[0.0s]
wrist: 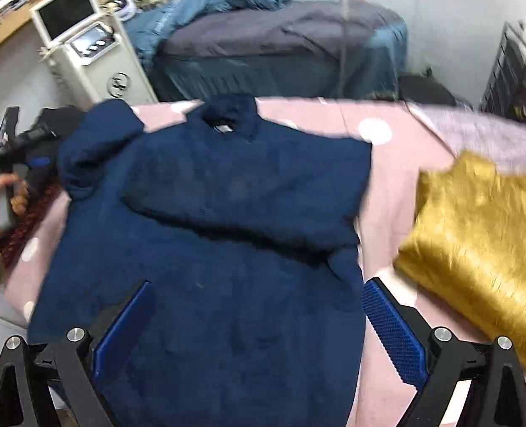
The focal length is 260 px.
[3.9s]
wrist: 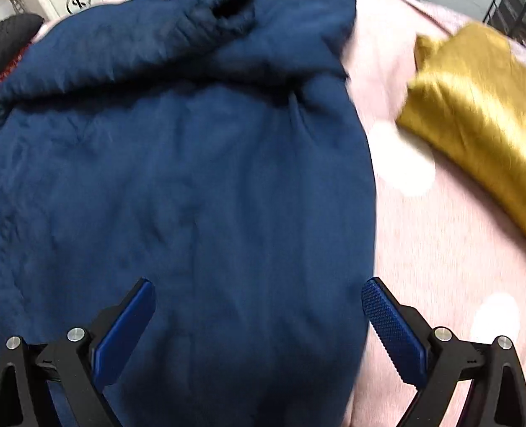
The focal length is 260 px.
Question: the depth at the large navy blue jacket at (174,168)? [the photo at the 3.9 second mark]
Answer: 17.5 cm

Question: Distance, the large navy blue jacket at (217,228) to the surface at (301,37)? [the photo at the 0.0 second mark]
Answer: 74.0 cm

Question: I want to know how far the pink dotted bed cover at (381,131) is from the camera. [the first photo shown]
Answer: 46.1 cm

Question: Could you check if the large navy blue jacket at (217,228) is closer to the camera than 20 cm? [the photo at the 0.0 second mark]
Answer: no

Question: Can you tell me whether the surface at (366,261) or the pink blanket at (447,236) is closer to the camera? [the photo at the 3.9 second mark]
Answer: the surface at (366,261)

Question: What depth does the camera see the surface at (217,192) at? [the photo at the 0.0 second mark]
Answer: 40.8 cm

